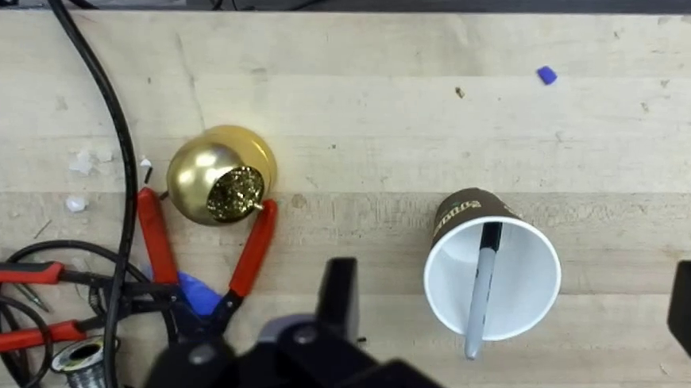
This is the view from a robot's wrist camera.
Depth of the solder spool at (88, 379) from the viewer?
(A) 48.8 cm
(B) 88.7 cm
A
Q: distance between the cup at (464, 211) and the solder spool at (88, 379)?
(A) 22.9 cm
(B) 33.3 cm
B
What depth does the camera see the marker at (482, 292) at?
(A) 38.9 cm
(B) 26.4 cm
A
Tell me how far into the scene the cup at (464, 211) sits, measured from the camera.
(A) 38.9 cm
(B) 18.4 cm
A
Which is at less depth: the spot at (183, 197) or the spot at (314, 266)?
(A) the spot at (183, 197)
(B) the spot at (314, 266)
A
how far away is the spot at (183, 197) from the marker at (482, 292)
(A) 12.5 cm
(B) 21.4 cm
B
